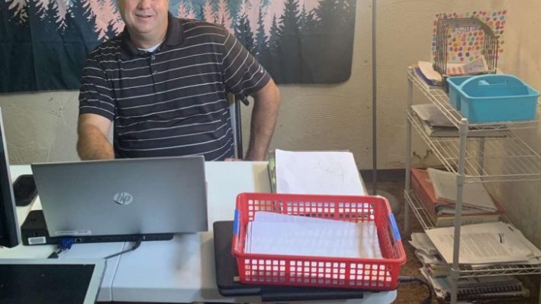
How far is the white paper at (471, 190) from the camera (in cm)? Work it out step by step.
Opposite edges: (426, 169), (497, 209)
Physical size ≈ 32.1 cm
Size in pixels = √((497 - 426)² + (209 - 169)²) = 81 px
Focal length ≈ 580 px
Distance from the camera = focal length × physical size / size in pixels = 580 × 32.1 / 81 = 229.9 cm
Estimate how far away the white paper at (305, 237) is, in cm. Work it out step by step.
Opposite edges: (247, 232), (378, 240)
Physical size ≈ 27.3 cm
Size in pixels = √((378 - 247)² + (240 - 232)²) = 131 px
Distance from the camera = focal length × physical size / size in pixels = 580 × 27.3 / 131 = 120.9 cm
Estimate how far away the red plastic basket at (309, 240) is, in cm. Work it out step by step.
Opposite edges: (231, 243), (404, 248)
Physical size ≈ 33.0 cm
Size in pixels = √((404 - 231)² + (248 - 243)²) = 173 px
Distance from the camera = focal length × physical size / size in pixels = 580 × 33.0 / 173 = 110.6 cm
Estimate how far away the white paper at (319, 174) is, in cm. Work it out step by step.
Opposite edges: (273, 171), (360, 174)
Physical size ≈ 22.6 cm
Size in pixels = √((360 - 273)² + (174 - 171)²) = 87 px
Distance from the camera = focal length × physical size / size in pixels = 580 × 22.6 / 87 = 150.7 cm
